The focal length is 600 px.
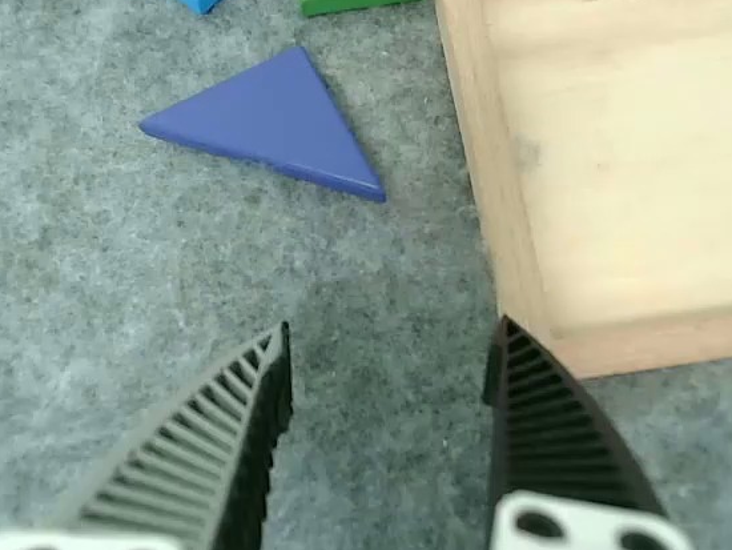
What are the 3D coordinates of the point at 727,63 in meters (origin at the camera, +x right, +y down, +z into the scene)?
(0.081, -0.048, 0.137)

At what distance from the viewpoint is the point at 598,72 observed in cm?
13.5

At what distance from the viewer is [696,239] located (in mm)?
129

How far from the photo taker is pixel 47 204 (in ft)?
0.407

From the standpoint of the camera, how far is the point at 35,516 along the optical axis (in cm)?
11.1

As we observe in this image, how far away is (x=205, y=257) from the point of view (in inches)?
4.85

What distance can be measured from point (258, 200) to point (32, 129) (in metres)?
0.051

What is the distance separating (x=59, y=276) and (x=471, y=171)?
8.7cm

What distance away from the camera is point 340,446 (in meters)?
0.116

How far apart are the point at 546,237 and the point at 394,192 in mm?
33

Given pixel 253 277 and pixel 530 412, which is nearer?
pixel 530 412

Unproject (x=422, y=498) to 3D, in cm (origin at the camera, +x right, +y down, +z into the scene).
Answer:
(1.0, 4.1, 11.4)

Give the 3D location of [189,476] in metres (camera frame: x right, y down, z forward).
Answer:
(-0.022, 0.025, 0.076)

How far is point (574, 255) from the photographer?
12.7 cm

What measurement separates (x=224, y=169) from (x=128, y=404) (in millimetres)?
51

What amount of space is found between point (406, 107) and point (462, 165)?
0.018 metres

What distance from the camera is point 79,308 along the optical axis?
120mm

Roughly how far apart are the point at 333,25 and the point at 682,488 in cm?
11.9

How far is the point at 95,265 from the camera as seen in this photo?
122 millimetres

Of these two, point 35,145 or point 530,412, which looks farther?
point 35,145

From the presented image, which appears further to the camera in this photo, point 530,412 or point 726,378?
point 726,378
